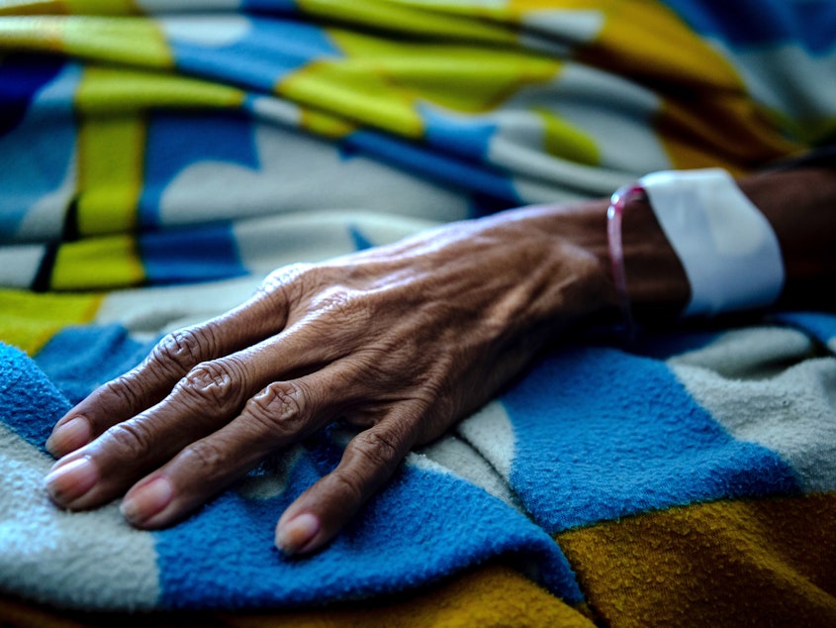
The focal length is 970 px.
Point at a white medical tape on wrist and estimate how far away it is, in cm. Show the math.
Location: (717, 240)
Endpoints: (671, 171), (762, 306)
Span in pixels = sqrt((762 - 671)^2 + (306 - 171)^2) = 163 px
Real span ≈ 5.8 cm
Depth = focal length * real span / span in pixels = 970 * 5.8 / 163 = 34.5 cm
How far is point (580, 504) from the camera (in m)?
0.262
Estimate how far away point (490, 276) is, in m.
0.318
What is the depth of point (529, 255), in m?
0.327
